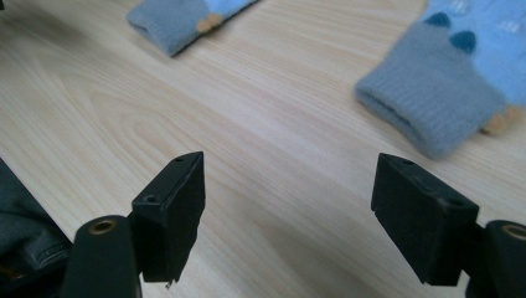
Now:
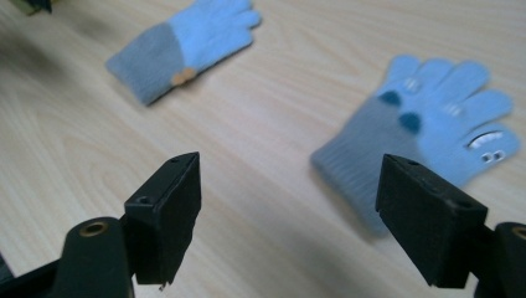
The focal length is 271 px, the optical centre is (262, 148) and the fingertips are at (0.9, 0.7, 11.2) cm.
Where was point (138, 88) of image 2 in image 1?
[163, 36]
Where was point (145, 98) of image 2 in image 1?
[172, 47]
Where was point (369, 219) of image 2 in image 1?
[429, 138]
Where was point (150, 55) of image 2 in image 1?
[172, 4]
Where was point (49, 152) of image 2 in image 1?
[76, 108]
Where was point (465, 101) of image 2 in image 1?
[523, 17]
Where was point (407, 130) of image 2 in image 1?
[461, 51]
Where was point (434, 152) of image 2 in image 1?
[493, 70]
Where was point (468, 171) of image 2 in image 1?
out of view
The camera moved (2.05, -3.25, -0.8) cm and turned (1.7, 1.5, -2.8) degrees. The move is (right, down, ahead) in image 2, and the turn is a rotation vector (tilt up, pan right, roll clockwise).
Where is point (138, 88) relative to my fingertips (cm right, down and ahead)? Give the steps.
Match in image 1: (163, 36)
Lens distortion: small
Corrected for the turn = (163, 36) rotated by (-1.7, -1.5, 2.8) degrees = (162, 39)
Shift in y = 39 − 88 = -49 px
Pixels from centre = 39 − 148 = -109 px
Depth = (focal length × move down − pixels from centre × move ahead) / shift = (271 × (-3.25) − (-109) × (-0.8)) / (-49) = (-880.75 − 87.2) / (-49) = -967.95 / (-49) = 19.8 cm
Right of the camera = (x − centre x) × depth / focal length = (138 − 262) × 19.8 / 271 = -9.1 cm
Down from the camera = (y − centre y) × depth / focal length = (88 − 148) × 19.8 / 271 = -4.4 cm
Offset = (right, down, depth) − fingertips = (-9.1, -4.4, 19.8) − (0.9, 0.7, 11.2) = (-10.0, -5.1, 8.6) cm
Is that point where the fingertips would close? no
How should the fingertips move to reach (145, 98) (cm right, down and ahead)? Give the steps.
Match in image 1: (172, 47)
Lens distortion: small
Corrected for the turn = (172, 47) rotated by (-1.7, -1.5, 2.8) degrees = (170, 51)
Shift in y = 51 − 98 = -47 px
Pixels from centre = 51 − 148 = -97 px
Depth = (focal length × move down − pixels from centre × move ahead) / shift = (271 × (-3.25) − (-97) × (-0.8)) / (-47) = (-880.75 − 77.6) / (-47) = -958.35 / (-47) = 20.4 cm
Right of the camera = (x − centre x) × depth / focal length = (145 − 262) × 20.4 / 271 = -8.8 cm
Down from the camera = (y − centre y) × depth / focal length = (98 − 148) × 20.4 / 271 = -3.8 cm
Offset = (right, down, depth) − fingertips = (-8.8, -3.8, 20.4) − (0.9, 0.7, 11.2) = (-9.7, -4.5, 9.2) cm
Is that point where the fingertips would close? no
